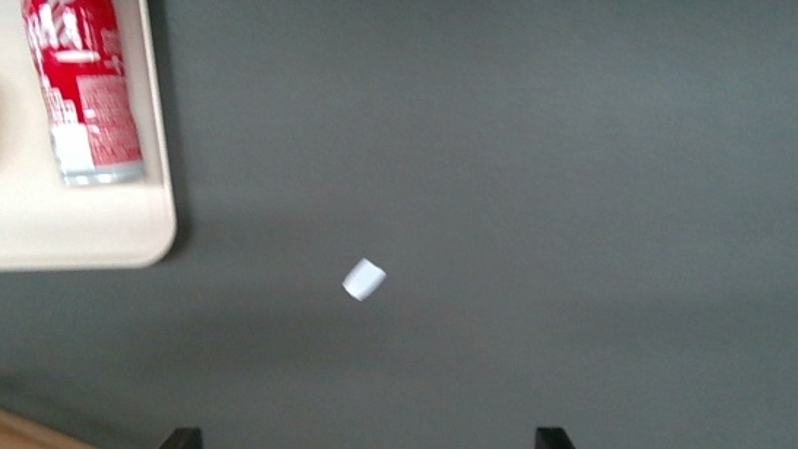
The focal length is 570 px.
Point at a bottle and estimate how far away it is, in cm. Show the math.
Position in the image: (67, 10)
Edge pixels: (29, 46), (117, 28)
Size in pixels = √((117 − 29)² + (46 − 28)²) = 90 px
Physical size ≈ 5.2 cm
Depth = focal length × physical size / size in pixels = 570 × 5.2 / 90 = 32.9 cm
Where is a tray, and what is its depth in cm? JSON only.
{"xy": [0, 211], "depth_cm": 41.5}
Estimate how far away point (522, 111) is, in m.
0.39
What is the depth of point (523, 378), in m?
0.44
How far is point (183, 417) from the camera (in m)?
0.46
